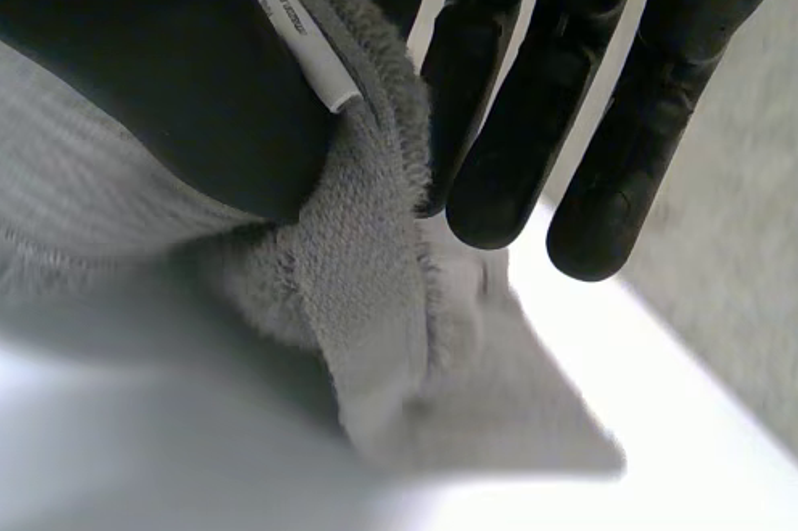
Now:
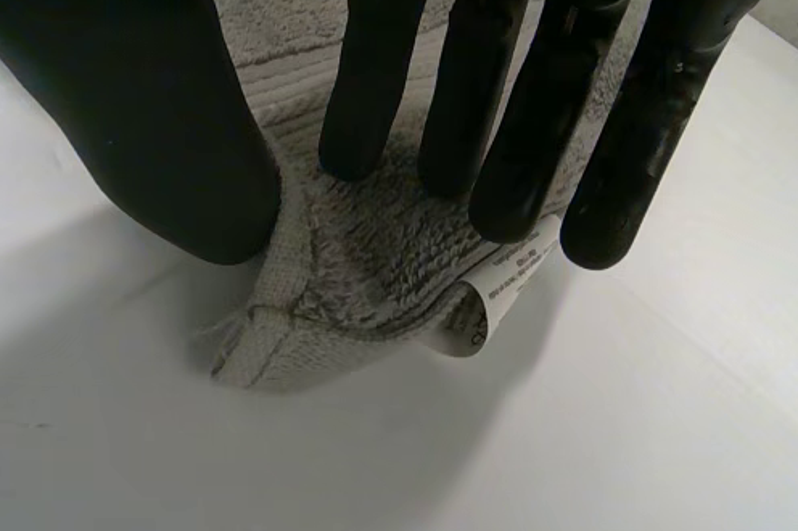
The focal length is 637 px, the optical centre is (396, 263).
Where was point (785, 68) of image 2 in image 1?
[745, 451]
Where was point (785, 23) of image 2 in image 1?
[750, 396]
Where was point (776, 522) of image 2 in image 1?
out of view
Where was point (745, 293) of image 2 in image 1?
out of view
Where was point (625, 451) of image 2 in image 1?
out of view
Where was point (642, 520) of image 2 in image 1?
out of view
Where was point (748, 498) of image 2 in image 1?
out of view
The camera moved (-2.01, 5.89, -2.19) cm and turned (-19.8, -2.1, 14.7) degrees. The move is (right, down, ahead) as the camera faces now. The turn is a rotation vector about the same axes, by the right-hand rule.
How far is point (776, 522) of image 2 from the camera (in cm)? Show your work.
In image 1: out of view, so can't triangulate
Depth by eye ≈ 15.3 cm
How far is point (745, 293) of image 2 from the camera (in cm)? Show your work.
In image 1: out of view, so can't triangulate
Depth by eye ≈ 21.6 cm
